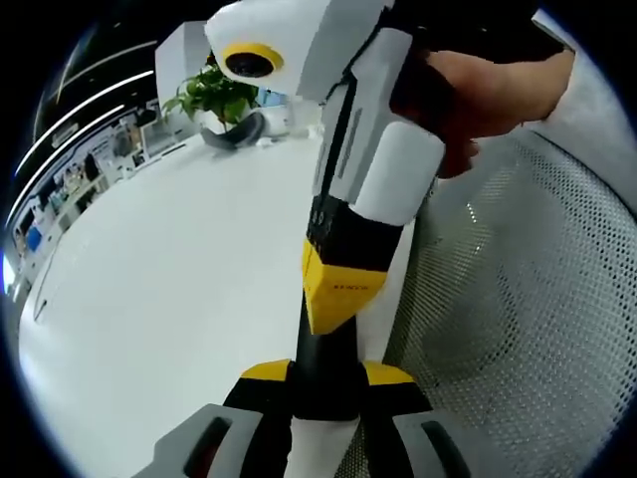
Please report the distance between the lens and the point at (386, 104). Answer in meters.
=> 0.039 m
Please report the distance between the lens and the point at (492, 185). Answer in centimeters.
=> 13.6 cm
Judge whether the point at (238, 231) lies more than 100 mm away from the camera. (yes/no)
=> yes
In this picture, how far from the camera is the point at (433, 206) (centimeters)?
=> 21.3 cm
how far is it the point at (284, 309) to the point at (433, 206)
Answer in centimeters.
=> 18.9 cm
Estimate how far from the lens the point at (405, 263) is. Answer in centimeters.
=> 18.2 cm
